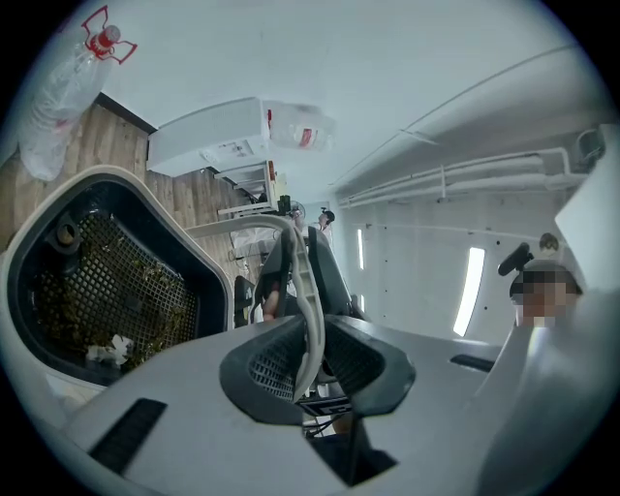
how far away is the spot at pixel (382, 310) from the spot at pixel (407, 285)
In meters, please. About 1.502 meters
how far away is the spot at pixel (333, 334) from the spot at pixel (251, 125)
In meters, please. About 0.953 meters
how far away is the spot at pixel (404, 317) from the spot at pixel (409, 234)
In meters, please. About 2.182 meters
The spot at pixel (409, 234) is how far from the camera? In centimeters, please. About 294.8 centimeters
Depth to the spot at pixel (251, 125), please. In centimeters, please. About 62.0 centimeters
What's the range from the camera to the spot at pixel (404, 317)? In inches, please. About 129.6 inches
